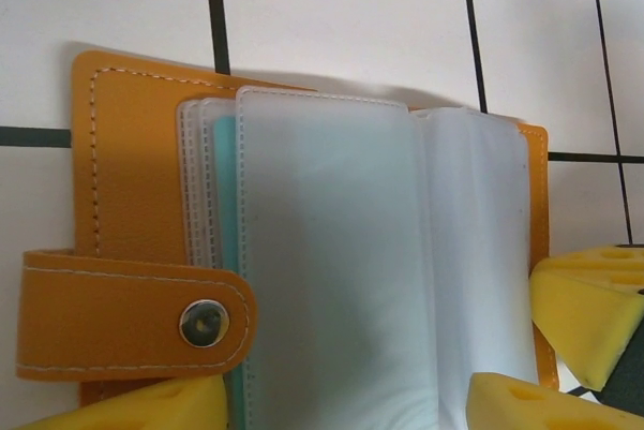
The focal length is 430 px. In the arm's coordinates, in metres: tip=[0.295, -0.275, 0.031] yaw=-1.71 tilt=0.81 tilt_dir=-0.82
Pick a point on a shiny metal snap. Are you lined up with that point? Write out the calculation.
Shiny metal snap: at (204, 326)
Going straight down, the gripper lands at: (325, 384)
Offset right in the image: about -0.030 m
Offset up in the image: about 0.015 m
Image right, in the arm's axes = (cos(yaw), sin(yaw)) = (cos(-1.71), sin(-1.71)) = (-0.139, -0.990)
Image up, in the arm's axes = (-sin(yaw), cos(yaw)) = (0.990, -0.139)
Move = offset right * image right + offset up * image up = -0.030 * (-0.139, -0.990) + 0.015 * (0.990, -0.139) = (0.019, 0.028) m
Goal = tip + move = (0.295, -0.275) + (0.019, 0.028) = (0.314, -0.247) m
Distance to move = sqrt(0.019^2 + 0.028^2) = 0.034 m
Lined up (within 0.02 m)? 0.034 >= 0.02, so no
